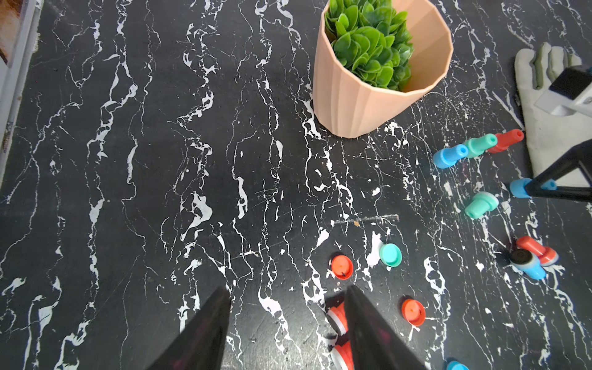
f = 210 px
### How far away does the loose red cap near (342, 266) sit from the point where this was shot?
10.2 inches.

### How far away does the spot at pixel (217, 211) sit from the point where this was shot?
10.3 inches.

### How far away does the spot at pixel (403, 160) sit from the point where this was shot?
12.0 inches.

### How far away does the spot at pixel (114, 104) sit from the point where this was shot?
11.2 inches.

### How far away does the spot at pixel (66, 248) sit from the point where this was shot?
9.3 inches.

### How far away does the spot at pixel (293, 273) sit from the point where this was shot?
10.0 inches.

### Can you measure the spot at pixel (114, 104) to the loose red cap near (342, 266)?
14.3 inches.

### What's the z-distance of the spot at pixel (105, 342) from the camera?
8.6 inches.

